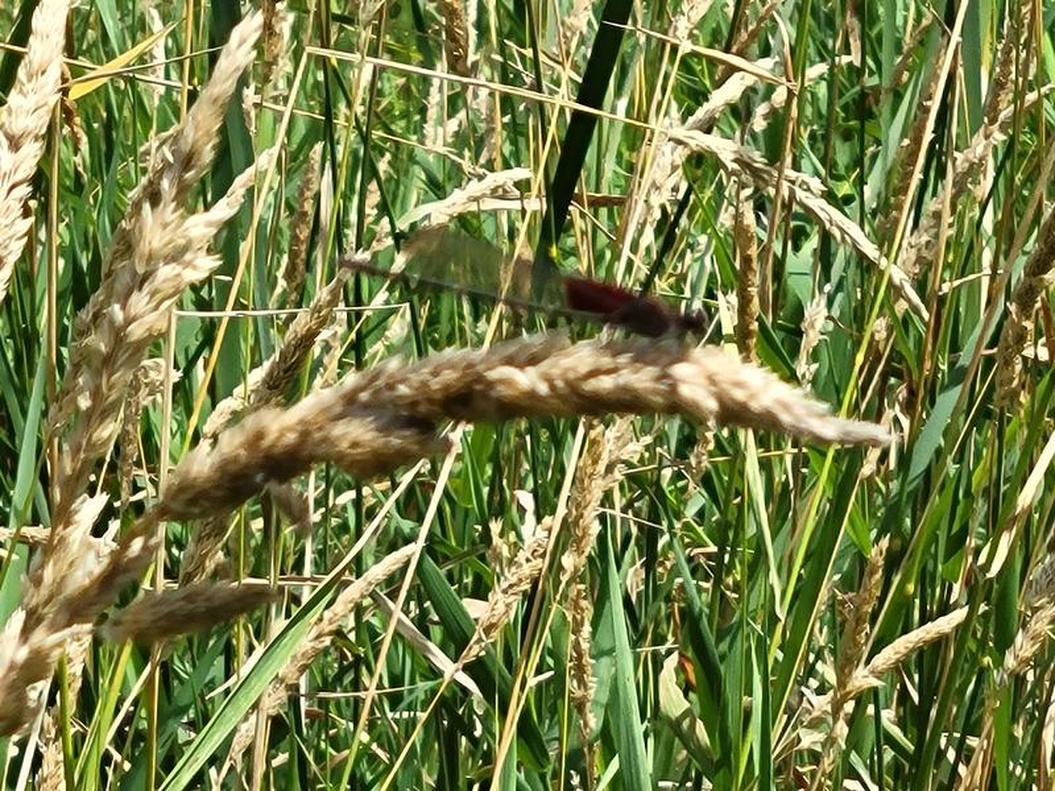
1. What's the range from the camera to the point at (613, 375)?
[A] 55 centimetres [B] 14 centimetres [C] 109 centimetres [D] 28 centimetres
[D] 28 centimetres
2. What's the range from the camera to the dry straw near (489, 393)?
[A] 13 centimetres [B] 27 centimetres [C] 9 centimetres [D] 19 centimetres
[B] 27 centimetres
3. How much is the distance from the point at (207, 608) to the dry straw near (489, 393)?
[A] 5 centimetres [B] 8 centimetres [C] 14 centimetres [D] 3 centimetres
[A] 5 centimetres
